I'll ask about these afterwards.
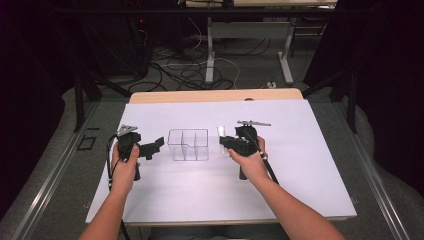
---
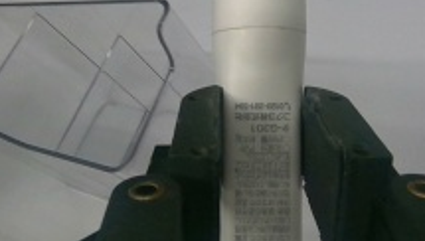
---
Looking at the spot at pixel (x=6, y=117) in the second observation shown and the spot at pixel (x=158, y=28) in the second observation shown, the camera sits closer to the spot at pixel (x=158, y=28) in the second observation shown.
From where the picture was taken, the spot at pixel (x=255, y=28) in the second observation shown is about 8.2 cm away.
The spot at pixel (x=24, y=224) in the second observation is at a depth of 27.4 cm.
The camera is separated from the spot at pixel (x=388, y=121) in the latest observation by 19.7 cm.
